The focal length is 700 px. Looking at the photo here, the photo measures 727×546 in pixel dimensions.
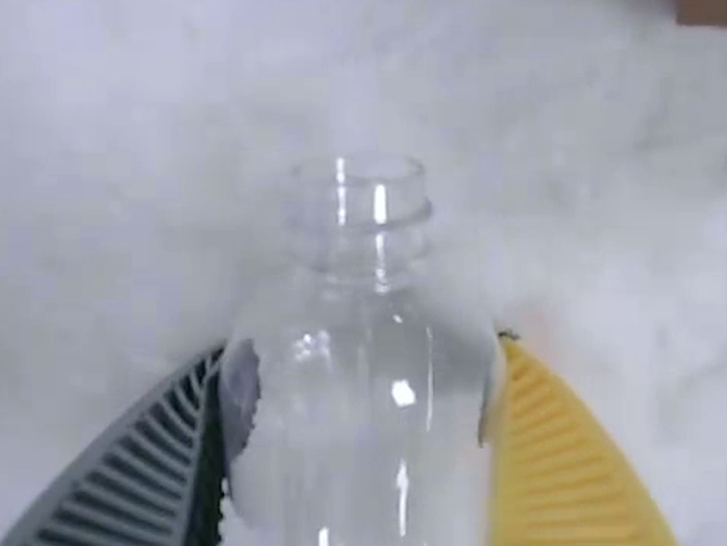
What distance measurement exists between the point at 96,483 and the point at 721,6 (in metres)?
0.110

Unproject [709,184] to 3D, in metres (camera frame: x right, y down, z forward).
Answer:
(0.057, -0.015, 0.119)

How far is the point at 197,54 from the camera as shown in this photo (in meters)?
0.110

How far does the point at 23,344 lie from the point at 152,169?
42 mm

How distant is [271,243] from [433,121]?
0.113ft

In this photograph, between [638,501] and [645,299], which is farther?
[645,299]

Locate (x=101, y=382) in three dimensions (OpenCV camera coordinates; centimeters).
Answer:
(-4.9, 2.0, 12.8)

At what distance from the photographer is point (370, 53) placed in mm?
110

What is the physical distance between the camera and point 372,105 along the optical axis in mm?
113

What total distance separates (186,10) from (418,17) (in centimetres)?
3.6

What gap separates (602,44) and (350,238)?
52mm

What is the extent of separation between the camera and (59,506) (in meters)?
0.096

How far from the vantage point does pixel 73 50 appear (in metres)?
0.109

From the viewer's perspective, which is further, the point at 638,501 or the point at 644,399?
the point at 644,399

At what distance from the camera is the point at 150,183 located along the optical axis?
11.6cm

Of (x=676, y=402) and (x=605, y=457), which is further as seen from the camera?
(x=676, y=402)

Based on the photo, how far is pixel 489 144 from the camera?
0.380 ft

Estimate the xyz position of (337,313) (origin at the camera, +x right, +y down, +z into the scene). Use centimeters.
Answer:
(-0.5, 0.7, 12.9)

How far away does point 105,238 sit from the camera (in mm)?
119

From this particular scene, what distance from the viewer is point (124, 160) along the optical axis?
0.377 feet

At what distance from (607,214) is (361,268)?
43 millimetres
